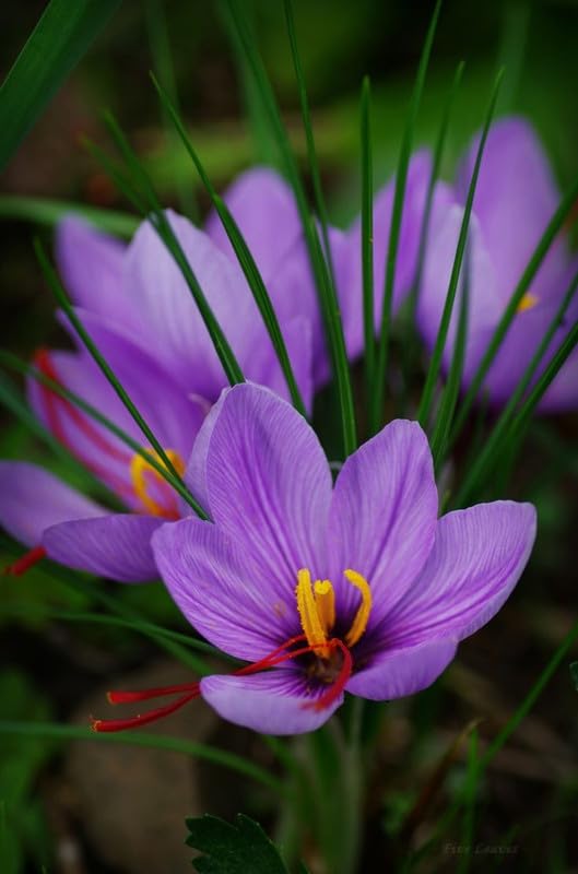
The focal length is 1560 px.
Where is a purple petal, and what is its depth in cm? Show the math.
Pixel: (382, 516)
Edge pixels: (369, 627), (402, 420)
Size in pixels = √((402 - 369)² + (627 - 420)²) = 210 px
Actual size ≈ 3.6 cm
Distance from the camera = focal length · actual size / size in pixels = 1560 · 3.6 / 210 = 26.7 cm
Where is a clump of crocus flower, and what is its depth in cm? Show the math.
Pixel: (323, 568)
Edge pixels: (166, 585), (530, 545)
Size in pixels = √((530 - 166)² + (585 - 545)²) = 366 px
Actual size ≈ 6.1 cm
Distance from the camera = focal length · actual size / size in pixels = 1560 · 6.1 / 366 = 26.0 cm
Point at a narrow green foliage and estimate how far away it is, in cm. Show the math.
Pixel: (453, 272)
Edge pixels: (424, 426), (499, 75)
Size in pixels = √((499 - 424)² + (426 - 75)²) = 359 px
Actual size ≈ 6.2 cm
Distance from the camera = focal length · actual size / size in pixels = 1560 · 6.2 / 359 = 26.9 cm
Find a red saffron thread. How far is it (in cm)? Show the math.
Pixel: (240, 672)
Edge pixels: (92, 722), (352, 659)
Size in pixels = √((352 - 92)² + (722 - 659)²) = 268 px
Actual size ≈ 4.3 cm
Distance from the camera = focal length · actual size / size in pixels = 1560 · 4.3 / 268 = 25.0 cm
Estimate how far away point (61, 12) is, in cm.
25.9
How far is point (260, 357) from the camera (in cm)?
29.1
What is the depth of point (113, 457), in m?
0.320
